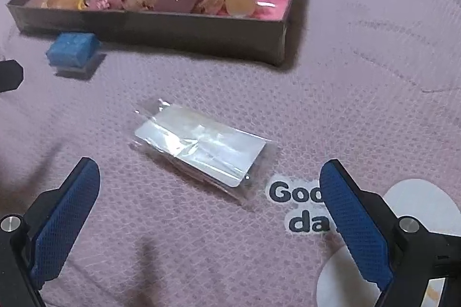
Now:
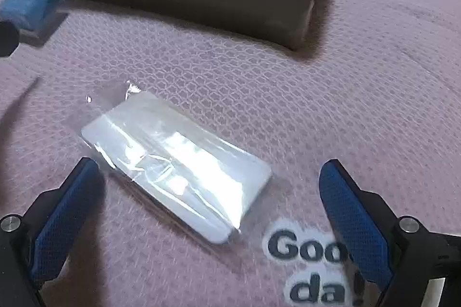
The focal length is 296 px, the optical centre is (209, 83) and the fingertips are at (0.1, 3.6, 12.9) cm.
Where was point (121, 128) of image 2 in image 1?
[162, 127]
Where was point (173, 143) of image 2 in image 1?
[198, 131]
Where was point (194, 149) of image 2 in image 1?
[213, 134]
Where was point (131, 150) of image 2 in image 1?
[170, 139]
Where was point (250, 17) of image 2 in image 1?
[242, 46]
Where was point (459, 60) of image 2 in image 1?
[410, 55]
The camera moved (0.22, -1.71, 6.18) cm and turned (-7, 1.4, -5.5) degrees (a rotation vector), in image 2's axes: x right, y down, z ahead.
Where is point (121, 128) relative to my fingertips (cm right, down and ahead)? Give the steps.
Same point in image 1: (162, 127)
Lens distortion: small
Without the rotation = (162, 127) rotated by (7, -1.4, 5.5) degrees = (153, 86)
Disparity in y = 86 − 128 = -42 px
Pixels from centre = 86 − 83 = 3 px
Depth = (focal length × move down − pixels from centre × move ahead) / disparity = (296 × (-1.71) − 3 × 6.18) / (-42) = (-506.16 − 18.54) / (-42) = -524.7 / (-42) = 12.5 cm
Right of the camera ≈ -3.9 cm
Down from the camera ≈ 2.0 cm
Offset = (right, down, depth) − fingertips = (-3.9, 2.0, 12.5) − (0.1, 3.6, 12.9) = (-4.0, -1.6, -0.4) cm
Is that point where the fingertips would close? maybe
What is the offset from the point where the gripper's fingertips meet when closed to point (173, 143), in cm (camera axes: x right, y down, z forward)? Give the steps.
Same point in image 1: (198, 131)
Lens distortion: small
Without the rotation = (198, 131) rotated by (7, -1.4, 5.5) degrees = (188, 93)
Disparity in y = 93 − 143 = -50 px
Pixels from centre = 93 − 83 = 10 px
Depth = (focal length × move down − pixels from centre × move ahead) / disparity = (296 × (-1.71) − 10 × 6.18) / (-50) = (-506.16 − 61.8) / (-50) = -567.96 / (-50) = 11.4 cm
Right of the camera = (x − centre x) × depth / focal length = (173 − 209) × 11.4 / 296 = -1.4 cm
Down from the camera = (y − centre y) × depth / focal length = (143 − 83) × 11.4 / 296 = 2.3 cm
Offset = (right, down, depth) − fingertips = (-1.4, 2.3, 11.4) − (0.1, 3.6, 12.9) = (-1.5, -1.3, -1.5) cm
Is that point where the fingertips would close? maybe
